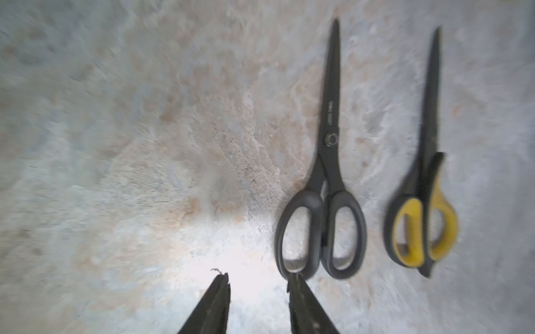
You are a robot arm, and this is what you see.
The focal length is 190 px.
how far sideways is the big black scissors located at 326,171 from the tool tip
0.046 metres to the right.
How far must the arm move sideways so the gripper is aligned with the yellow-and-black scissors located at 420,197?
Something like 0.123 metres to the right.
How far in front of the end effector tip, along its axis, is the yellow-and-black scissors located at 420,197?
Roughly 0.058 metres ahead of the tips.
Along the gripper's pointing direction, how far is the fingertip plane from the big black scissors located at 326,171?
Approximately 0.055 metres.
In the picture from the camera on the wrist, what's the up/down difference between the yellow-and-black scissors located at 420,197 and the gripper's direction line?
Shift 0.008 metres up to line up.
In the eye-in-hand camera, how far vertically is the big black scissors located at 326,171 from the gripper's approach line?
Should be 0.031 metres up.
